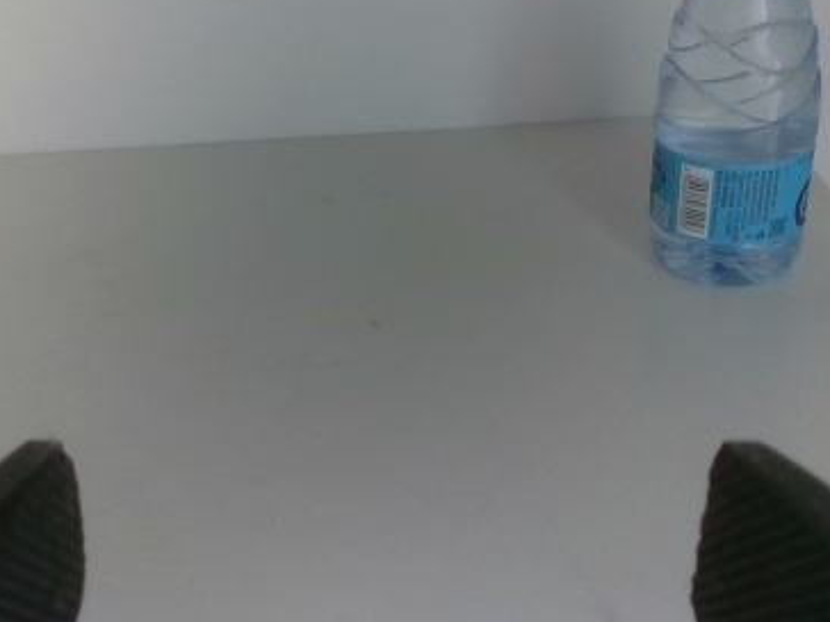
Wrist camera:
Input: is the gripper left of the colourful label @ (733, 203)?
(A) Yes
(B) No
Output: A
Input: which way to slide the bottle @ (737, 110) so it lines up with the gripper, left or right in the photo?
(A) left
(B) right
Output: A
Input: Is advancing the gripper 40 centimetres enough to take its fingertips past the colourful label?
(A) No
(B) Yes
Output: B
